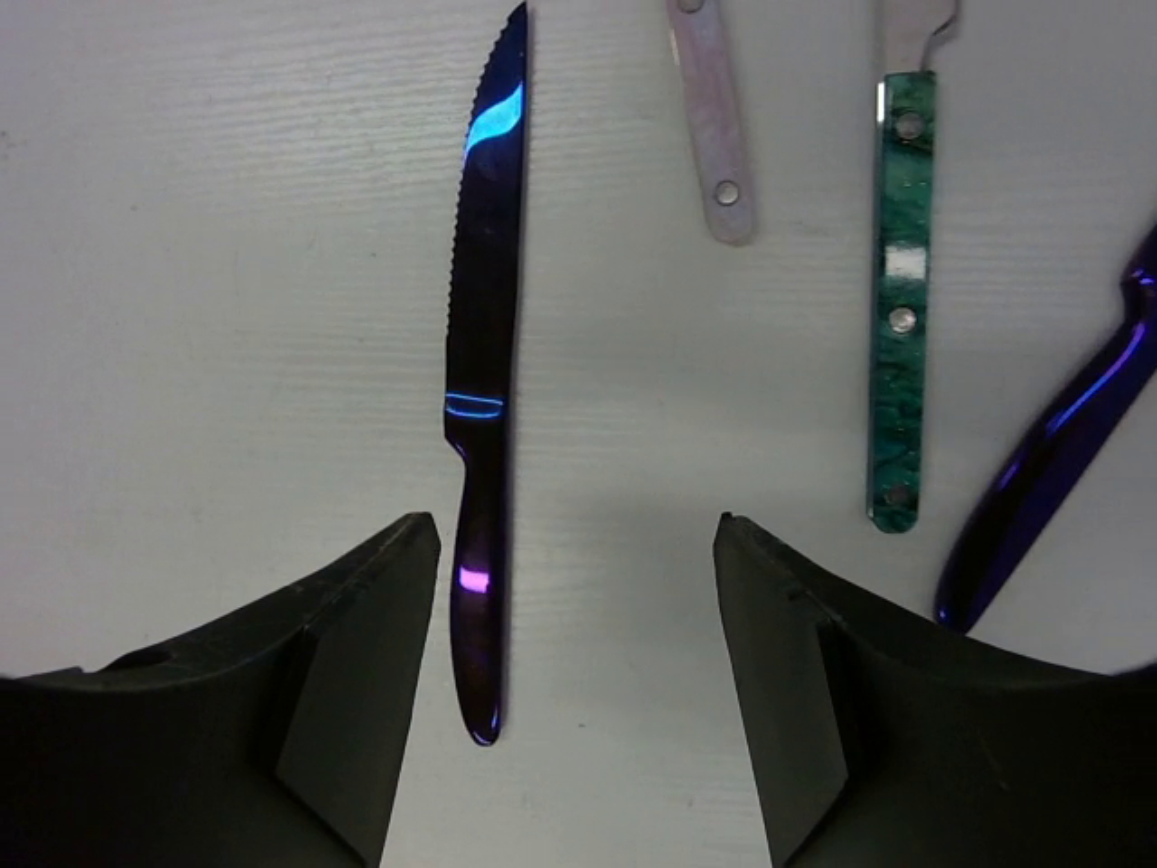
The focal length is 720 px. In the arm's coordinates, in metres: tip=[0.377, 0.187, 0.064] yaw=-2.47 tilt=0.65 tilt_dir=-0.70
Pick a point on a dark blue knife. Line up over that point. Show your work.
Dark blue knife: at (1074, 425)
Where the gripper would land: (604, 460)
Error right in the image ≈ 0.121 m
Error up in the image ≈ 0.015 m
Image right, in the arm's axes = (cos(yaw), sin(yaw)) = (cos(-2.47), sin(-2.47)) = (-0.783, -0.622)
Image up, in the arm's axes = (-sin(yaw), cos(yaw)) = (0.622, -0.783)
Move = error right × image right + error up × image up = 0.121 × (-0.783, -0.622) + 0.015 × (0.622, -0.783) = (-0.085, -0.087) m
New position = tip + move = (0.377, 0.187) + (-0.085, -0.087) = (0.292, 0.100) m
Length of the move = √((-0.085)² + (-0.087)²) = 0.122 m
Lined up before moving (within 0.02 m)? 0.122 ≥ 0.02, so no
